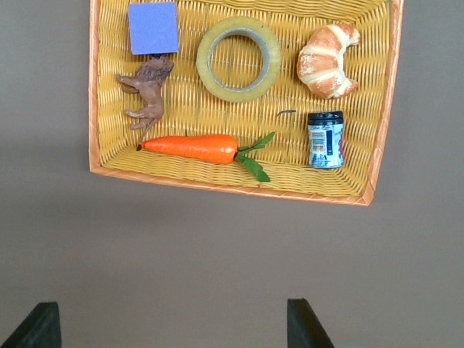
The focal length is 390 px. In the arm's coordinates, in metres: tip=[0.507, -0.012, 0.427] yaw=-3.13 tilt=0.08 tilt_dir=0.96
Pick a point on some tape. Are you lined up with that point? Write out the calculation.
Tape: pixel (250, 28)
Going straight down, the gripper lands at: (203, 156)
Gap right in the picture ≈ 0.064 m
Gap up in the picture ≈ 0.171 m
Picture right, in the arm's axes = (cos(yaw), sin(yaw)) = (cos(-3.13), sin(-3.13)) = (-1.000, -0.012)
Picture up, in the arm's axes = (-sin(yaw), cos(yaw)) = (0.012, -1.000)
Move = gap right * picture right + gap up * picture up = 0.064 * (-1.000, -0.012) + 0.171 * (0.012, -1.000) = (-0.062, -0.172) m
Target = tip + move = (0.507, -0.012) + (-0.062, -0.172) = (0.445, -0.184) m
Distance to move = sqrt((-0.062)^2 + (-0.172)^2) = 0.183 m
Lined up (within 0.02 m)? 0.183 >= 0.02, so no
